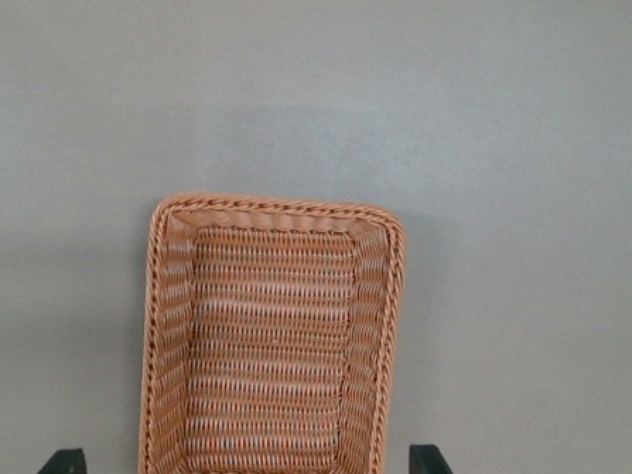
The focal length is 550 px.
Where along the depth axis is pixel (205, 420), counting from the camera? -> 0.589 m
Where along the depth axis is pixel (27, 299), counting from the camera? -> 0.564 m
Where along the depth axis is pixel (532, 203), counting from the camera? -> 0.596 m
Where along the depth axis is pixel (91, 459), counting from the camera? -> 0.584 m
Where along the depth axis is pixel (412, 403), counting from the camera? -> 0.606 m
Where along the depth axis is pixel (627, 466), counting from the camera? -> 0.630 m
